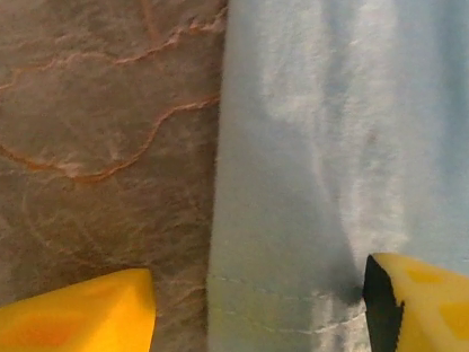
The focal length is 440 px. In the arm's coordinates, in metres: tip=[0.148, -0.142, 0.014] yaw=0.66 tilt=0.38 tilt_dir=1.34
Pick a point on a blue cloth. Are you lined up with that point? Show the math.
Blue cloth: at (419, 106)
Spot straight below the gripper: (251, 265)
Offset right in the picture ≈ 0.042 m
Offset up in the picture ≈ 0.032 m
Picture right, in the arm's axes = (cos(yaw), sin(yaw)) = (cos(0.66), sin(0.66)) = (0.790, 0.613)
Picture up, in the arm's axes = (-sin(yaw), cos(yaw)) = (-0.613, 0.790)
Move = offset right * picture right + offset up * picture up = 0.042 * (0.790, 0.613) + 0.032 * (-0.613, 0.790) = (0.014, 0.051) m
Target = tip + move = (0.148, -0.142) + (0.014, 0.051) = (0.162, -0.091) m
Distance to move = sqrt(0.014^2 + 0.051^2) = 0.053 m
Lined up (within 0.02 m)? 0.053 >= 0.02, so no
